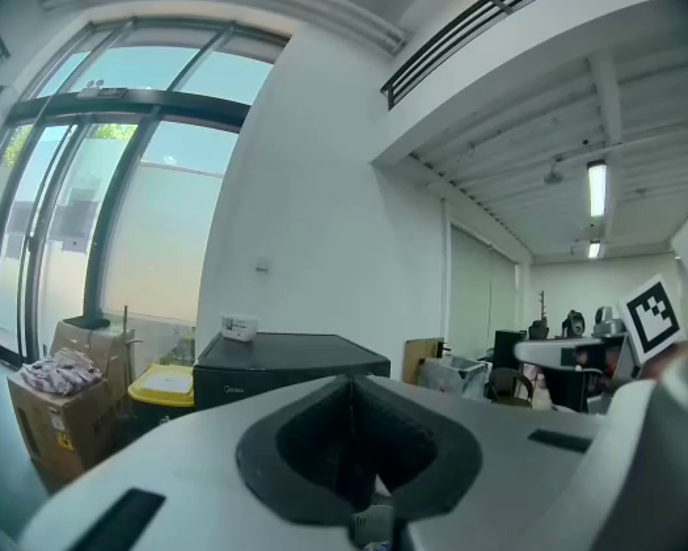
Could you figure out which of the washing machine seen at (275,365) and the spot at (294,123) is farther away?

The farther one is the spot at (294,123).

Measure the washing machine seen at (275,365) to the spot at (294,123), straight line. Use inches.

Roughly 73.7 in in a straight line.

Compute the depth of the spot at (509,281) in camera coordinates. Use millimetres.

3733 mm, roughly.

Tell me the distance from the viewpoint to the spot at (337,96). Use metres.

1.707 m.

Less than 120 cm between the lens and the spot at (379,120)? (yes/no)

no

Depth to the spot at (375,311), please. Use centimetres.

I'd say 171.8 cm.

